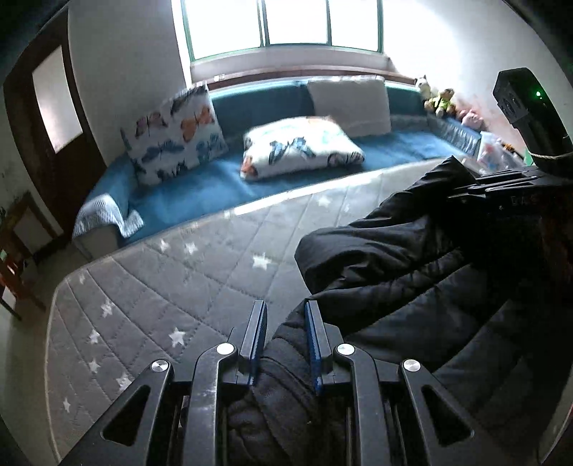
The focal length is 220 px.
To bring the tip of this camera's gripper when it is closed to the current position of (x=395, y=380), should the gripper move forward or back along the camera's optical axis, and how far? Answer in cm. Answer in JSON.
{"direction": "back", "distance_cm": 7.1}

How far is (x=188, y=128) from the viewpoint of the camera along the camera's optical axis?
106.5cm

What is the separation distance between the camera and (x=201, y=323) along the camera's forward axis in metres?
0.235

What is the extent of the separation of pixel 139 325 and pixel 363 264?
284 millimetres

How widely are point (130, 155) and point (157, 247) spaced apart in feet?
3.797

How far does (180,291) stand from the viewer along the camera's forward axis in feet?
0.870

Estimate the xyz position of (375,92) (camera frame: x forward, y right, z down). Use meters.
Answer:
(1.194, 0.636, -1.095)

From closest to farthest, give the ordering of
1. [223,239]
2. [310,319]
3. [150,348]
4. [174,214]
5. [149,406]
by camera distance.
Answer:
1. [149,406]
2. [310,319]
3. [150,348]
4. [223,239]
5. [174,214]

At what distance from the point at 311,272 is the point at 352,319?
0.055 meters

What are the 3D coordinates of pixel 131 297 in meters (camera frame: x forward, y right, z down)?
(0.261, -0.230, 0.077)

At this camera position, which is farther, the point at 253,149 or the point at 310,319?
the point at 253,149

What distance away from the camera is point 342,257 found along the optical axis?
0.186 m

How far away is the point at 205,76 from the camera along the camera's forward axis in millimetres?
1390

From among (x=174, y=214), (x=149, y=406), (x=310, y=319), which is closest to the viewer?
(x=149, y=406)

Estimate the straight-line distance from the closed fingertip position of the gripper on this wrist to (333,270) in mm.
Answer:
72

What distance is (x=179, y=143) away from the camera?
108.1 centimetres

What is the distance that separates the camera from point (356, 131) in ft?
4.289

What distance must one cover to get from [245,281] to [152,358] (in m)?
0.160

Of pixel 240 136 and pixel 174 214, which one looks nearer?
pixel 174 214

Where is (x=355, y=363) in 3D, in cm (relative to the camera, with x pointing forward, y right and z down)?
(6.7, 2.4, 4.2)

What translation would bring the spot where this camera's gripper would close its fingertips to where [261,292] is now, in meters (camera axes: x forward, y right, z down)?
(0.125, -0.029, 0.021)

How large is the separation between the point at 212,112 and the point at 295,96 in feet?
1.791

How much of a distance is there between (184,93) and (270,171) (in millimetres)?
763

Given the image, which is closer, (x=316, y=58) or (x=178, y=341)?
(x=178, y=341)

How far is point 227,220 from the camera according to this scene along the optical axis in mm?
344

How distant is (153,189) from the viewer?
1050 millimetres

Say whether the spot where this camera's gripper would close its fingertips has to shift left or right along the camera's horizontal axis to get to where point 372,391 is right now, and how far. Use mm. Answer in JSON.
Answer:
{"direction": "right", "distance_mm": 27}
